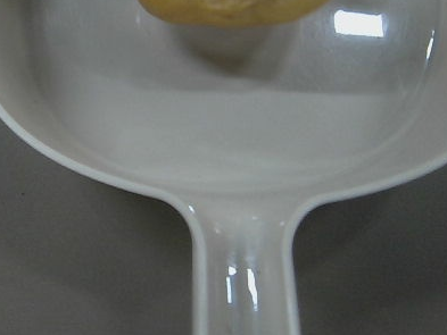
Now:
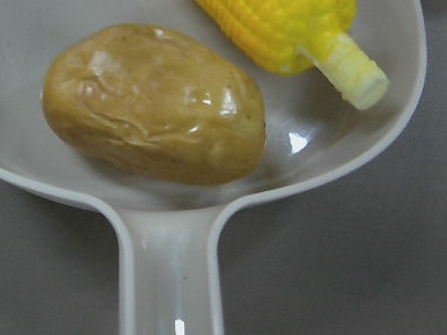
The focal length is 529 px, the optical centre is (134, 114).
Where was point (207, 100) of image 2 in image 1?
moved
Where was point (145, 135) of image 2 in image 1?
moved
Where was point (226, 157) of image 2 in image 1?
moved
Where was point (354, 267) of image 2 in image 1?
[376, 248]
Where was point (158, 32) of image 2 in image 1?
moved
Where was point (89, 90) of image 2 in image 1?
moved
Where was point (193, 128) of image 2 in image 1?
moved
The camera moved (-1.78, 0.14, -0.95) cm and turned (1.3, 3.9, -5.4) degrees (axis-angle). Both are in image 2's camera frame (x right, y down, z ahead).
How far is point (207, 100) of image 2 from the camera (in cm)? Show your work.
Same point in image 1: it moved, so can't triangulate
Depth by eye ≈ 20.1 cm
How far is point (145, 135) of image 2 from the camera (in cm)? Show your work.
Same point in image 1: it moved, so can't triangulate
Depth by eye ≈ 20.0 cm
